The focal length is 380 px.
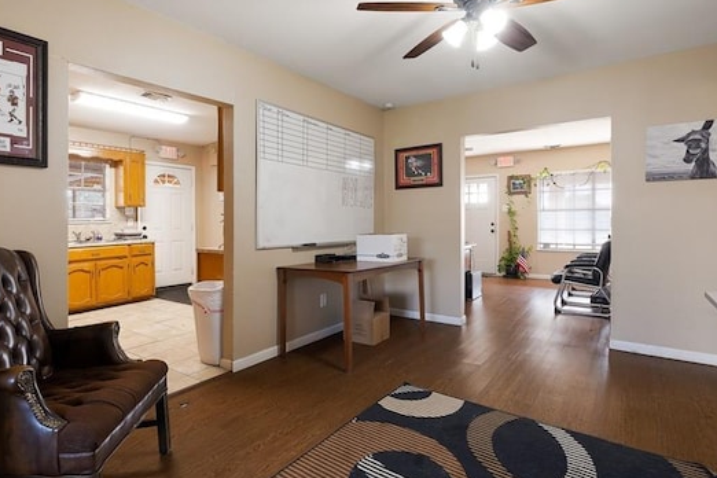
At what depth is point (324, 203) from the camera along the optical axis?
379 cm

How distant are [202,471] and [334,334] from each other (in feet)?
7.46

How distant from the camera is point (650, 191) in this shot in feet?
10.9

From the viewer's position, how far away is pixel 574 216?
24.6 ft

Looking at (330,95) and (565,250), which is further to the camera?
(565,250)

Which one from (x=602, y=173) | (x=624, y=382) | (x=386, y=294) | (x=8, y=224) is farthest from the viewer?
(x=602, y=173)

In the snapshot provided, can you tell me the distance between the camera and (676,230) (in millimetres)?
3260

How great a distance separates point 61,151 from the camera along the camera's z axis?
1.94 metres

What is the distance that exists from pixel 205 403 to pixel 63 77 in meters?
2.06

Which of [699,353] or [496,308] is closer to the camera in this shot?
[699,353]

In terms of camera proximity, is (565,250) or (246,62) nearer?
(246,62)

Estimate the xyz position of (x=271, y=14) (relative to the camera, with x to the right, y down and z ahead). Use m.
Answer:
(-0.58, -1.47, 2.41)

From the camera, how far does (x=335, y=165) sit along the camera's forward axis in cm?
391

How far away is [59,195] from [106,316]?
10.4ft

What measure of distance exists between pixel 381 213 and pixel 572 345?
235cm

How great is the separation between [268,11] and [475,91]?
244 cm

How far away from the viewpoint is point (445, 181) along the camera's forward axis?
427cm

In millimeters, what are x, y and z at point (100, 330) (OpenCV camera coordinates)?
(-1240, 437, 1760)

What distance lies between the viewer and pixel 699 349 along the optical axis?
3.22 meters

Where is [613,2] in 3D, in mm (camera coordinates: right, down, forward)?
(1554, -1458, 2400)

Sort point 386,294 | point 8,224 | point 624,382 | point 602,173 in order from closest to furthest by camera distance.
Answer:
point 8,224 → point 624,382 → point 386,294 → point 602,173

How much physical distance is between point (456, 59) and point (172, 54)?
7.24 ft

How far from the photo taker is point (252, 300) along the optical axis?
3.01m
